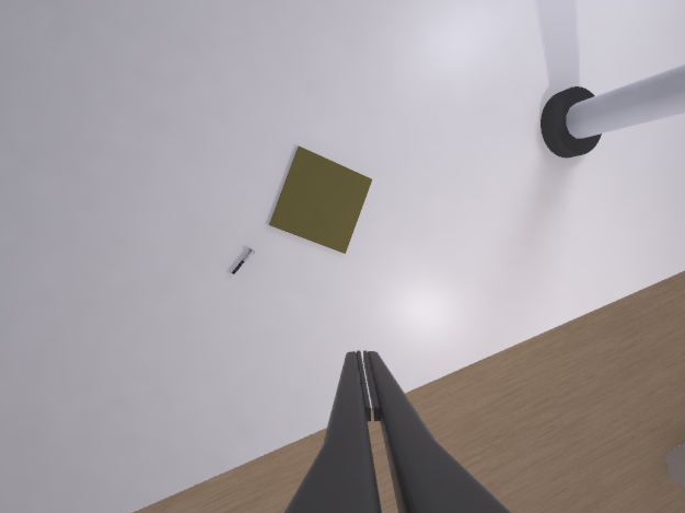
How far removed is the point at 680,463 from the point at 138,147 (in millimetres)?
2664

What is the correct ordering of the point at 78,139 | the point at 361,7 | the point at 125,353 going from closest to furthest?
the point at 78,139, the point at 125,353, the point at 361,7

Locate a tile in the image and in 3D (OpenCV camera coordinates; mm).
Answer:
(321, 200), at (-24, -63, 404)

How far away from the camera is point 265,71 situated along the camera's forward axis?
1.249 ft

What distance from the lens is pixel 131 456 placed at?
373 mm

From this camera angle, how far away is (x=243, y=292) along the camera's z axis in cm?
39.2

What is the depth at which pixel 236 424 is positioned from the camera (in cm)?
40.1

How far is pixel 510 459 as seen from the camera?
1.600m

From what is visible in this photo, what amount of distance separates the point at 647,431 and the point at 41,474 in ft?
8.077

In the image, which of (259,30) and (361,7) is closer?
(259,30)

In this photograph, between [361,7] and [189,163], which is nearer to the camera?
[189,163]

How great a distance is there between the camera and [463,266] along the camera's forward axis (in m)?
0.467

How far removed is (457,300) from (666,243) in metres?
0.384

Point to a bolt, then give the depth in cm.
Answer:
(243, 260), 38.4 cm

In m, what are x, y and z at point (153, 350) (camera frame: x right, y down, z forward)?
(-0.194, 0.097, 0.371)

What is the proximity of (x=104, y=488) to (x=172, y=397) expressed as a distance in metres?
0.109

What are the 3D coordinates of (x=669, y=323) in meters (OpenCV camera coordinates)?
(1.651, 0.337, 1.819)

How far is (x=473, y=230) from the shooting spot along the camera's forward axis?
46.7cm

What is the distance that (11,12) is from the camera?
0.317 m
